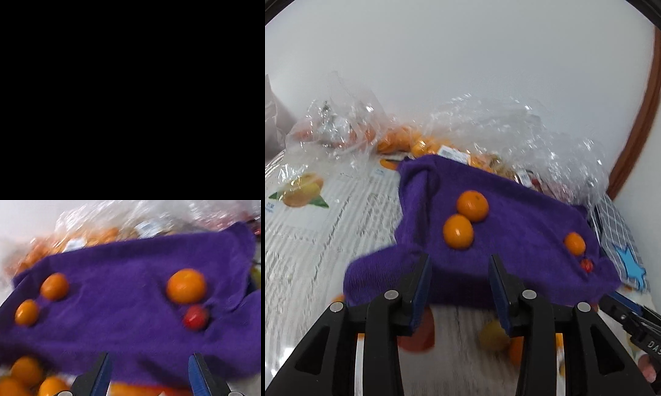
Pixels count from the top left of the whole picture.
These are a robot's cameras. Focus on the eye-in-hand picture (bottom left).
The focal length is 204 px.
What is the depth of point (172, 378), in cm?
14.4
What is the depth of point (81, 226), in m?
0.391
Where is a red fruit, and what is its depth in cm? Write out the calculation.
Location: (196, 317)
Opposite edges: (190, 329), (202, 306)
Apparent size = sqrt((202 - 190)^2 + (329 - 306)^2) = 26 px
True size ≈ 2.3 cm
Depth = focal length * true size / apparent size = 204 * 2.3 / 26 = 18.0 cm
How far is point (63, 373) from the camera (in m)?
0.174
